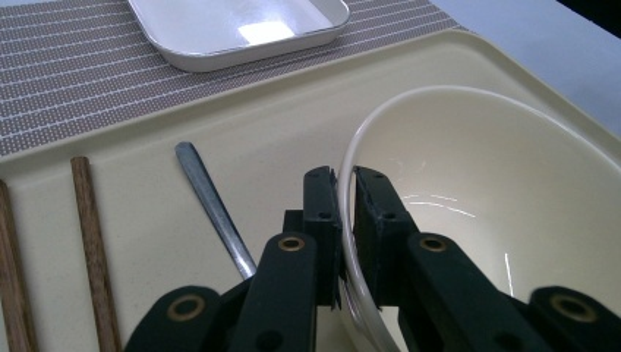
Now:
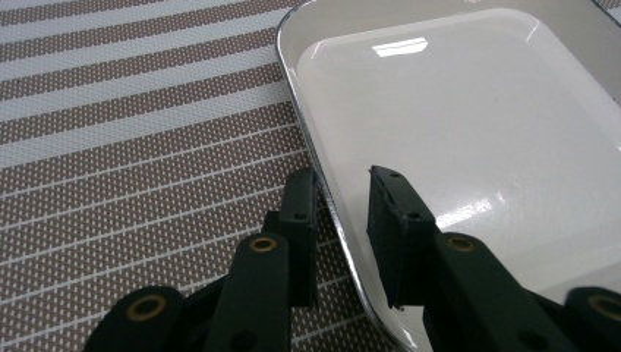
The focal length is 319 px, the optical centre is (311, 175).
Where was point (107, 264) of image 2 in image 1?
[0, 53]
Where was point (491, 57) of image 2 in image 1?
out of view
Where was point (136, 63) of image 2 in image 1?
out of view
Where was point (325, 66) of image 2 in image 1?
out of view
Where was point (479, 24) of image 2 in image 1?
out of view
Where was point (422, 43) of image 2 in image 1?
out of view
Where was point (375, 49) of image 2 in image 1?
out of view
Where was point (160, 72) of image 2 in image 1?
out of view
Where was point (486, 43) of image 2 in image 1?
out of view
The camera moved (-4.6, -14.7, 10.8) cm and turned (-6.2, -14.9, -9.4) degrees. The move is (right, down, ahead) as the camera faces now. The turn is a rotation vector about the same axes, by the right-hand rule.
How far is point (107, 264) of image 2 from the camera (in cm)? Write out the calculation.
Match in image 1: (0, 53)
Lens distortion: small
Corrected for the turn = (0, 53) rotated by (6.2, 14.9, 9.4) degrees = (143, 0)
Disparity in y = 0 - 264 = -264 px
Pixels from centre = 0 - 175 = -175 px
Depth = (focal length · move down - pixels from centre · move ahead) / disparity = (319 · (-14.7) - (-175) · 10.8) / (-264) = (-4689.3 - (-1890)) / (-264) = -2799.3 / (-264) = 10.6 cm
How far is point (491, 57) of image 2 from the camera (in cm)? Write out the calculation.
Match in image 1: out of view, so can't triangulate
Depth by eye ≈ 15.2 cm
